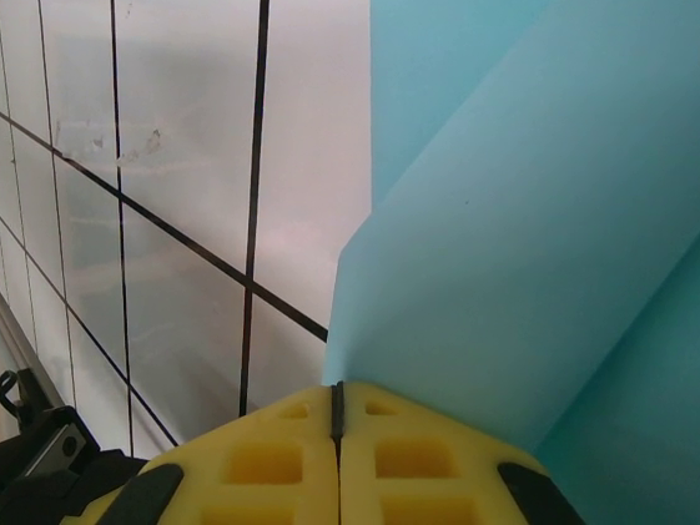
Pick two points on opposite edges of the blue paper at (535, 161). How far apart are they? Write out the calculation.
Actual span ~ 3.7 cm
Edges: (461, 105), (673, 266)
Apparent span = sqrt((673 - 461)**2 + (266 - 105)**2) = 266 px
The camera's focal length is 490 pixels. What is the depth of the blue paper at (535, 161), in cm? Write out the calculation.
Depth = focal length * actual span / apparent span = 490 * 3.7 / 266 = 6.8 cm
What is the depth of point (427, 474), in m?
0.072
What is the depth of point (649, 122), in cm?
6.1
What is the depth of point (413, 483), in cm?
5.9
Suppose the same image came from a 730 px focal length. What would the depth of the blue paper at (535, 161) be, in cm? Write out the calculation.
Depth = focal length * actual span / apparent span = 730 * 3.7 / 266 = 10.2 cm
